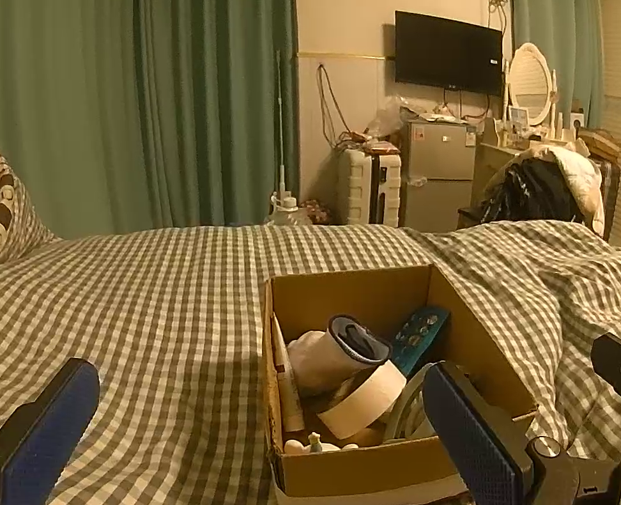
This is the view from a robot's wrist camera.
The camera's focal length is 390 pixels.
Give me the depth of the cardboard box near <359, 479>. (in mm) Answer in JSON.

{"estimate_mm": 226}

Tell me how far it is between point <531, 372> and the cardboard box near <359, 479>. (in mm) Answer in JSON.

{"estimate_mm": 302}

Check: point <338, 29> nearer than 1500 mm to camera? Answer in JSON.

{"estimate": false}

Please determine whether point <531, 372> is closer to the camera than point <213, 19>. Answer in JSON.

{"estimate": true}

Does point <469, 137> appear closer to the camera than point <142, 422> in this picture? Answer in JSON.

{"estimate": false}

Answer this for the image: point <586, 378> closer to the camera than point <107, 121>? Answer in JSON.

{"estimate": true}

